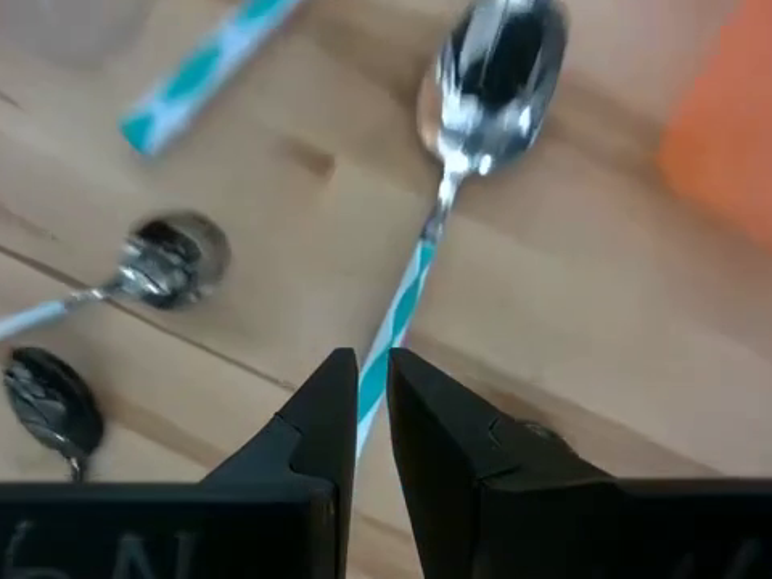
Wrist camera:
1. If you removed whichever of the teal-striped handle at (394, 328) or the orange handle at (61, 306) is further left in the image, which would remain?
the teal-striped handle
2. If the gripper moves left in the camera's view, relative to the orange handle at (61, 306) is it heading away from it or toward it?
toward it
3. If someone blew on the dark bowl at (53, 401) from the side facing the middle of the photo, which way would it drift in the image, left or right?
left
